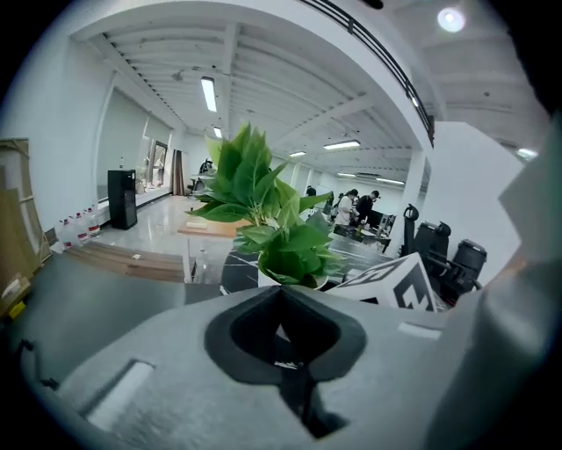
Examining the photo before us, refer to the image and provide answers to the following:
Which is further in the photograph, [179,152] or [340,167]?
[340,167]

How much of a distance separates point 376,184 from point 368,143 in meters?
2.166

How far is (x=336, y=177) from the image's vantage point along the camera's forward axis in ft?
17.007

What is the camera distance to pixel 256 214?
5.35 inches

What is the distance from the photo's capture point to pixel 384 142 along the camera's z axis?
240.5 centimetres

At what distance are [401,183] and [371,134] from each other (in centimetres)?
251.9

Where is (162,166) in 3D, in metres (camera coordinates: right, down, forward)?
(-3.813, -1.824, 3.215)

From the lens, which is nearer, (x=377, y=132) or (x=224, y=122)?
(x=377, y=132)

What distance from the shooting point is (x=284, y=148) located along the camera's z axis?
4.527m

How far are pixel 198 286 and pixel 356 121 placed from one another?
3.320 m

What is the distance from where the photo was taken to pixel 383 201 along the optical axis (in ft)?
13.254

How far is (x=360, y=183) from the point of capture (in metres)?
4.773

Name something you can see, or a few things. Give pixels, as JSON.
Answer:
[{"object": "plant", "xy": [269, 215]}]

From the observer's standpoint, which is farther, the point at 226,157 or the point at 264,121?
the point at 264,121

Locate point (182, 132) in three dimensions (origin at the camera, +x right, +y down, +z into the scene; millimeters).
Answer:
(-3459, -3197, 3465)

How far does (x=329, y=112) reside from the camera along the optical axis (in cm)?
198.1

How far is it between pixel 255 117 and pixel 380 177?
4681mm

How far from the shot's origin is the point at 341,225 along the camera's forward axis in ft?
6.266
